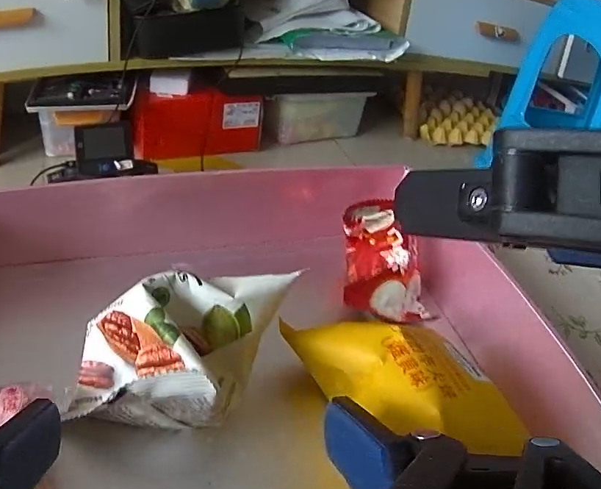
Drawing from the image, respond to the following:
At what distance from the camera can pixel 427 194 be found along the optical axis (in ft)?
0.452

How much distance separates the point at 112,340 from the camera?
0.575 ft

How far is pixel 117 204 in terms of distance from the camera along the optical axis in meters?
0.247

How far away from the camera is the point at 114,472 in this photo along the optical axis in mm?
174

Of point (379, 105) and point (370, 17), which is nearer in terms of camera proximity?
point (370, 17)

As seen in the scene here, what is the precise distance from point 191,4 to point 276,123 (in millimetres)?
324

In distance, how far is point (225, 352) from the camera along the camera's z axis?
0.173 m

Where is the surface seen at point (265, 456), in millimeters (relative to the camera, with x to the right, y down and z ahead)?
(-11, 78, 192)

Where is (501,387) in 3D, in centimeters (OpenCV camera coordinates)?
(9.3, 6.2, 23.1)

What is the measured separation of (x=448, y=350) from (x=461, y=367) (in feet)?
0.034

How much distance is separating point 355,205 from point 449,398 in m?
0.130

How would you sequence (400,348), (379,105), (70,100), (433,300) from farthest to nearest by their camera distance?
1. (379,105)
2. (70,100)
3. (433,300)
4. (400,348)

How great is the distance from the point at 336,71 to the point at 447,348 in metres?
0.879

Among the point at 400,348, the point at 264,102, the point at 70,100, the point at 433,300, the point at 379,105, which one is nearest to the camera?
the point at 400,348

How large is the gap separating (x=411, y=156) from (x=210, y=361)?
1033mm

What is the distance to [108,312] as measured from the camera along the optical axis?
0.575 ft

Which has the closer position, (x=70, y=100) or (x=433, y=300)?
(x=433, y=300)

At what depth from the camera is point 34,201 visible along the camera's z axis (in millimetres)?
229

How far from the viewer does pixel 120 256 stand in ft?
0.855

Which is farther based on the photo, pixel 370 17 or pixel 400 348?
pixel 370 17

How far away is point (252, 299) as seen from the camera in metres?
0.182

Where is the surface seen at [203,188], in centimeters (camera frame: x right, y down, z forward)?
(-4.6, -2.7, 25.9)

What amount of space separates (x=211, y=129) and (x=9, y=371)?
2.695 ft
